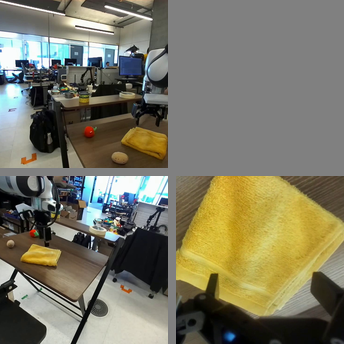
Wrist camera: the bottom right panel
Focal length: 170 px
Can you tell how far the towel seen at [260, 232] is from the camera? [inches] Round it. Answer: That's 8 inches.
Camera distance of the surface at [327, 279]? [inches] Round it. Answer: 6 inches, roughly.
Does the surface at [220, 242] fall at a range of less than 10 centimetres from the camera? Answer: No
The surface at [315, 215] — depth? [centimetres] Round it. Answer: Approximately 21 centimetres.
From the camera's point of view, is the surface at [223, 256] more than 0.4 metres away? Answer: No
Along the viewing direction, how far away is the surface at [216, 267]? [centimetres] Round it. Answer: About 22 centimetres from the camera.
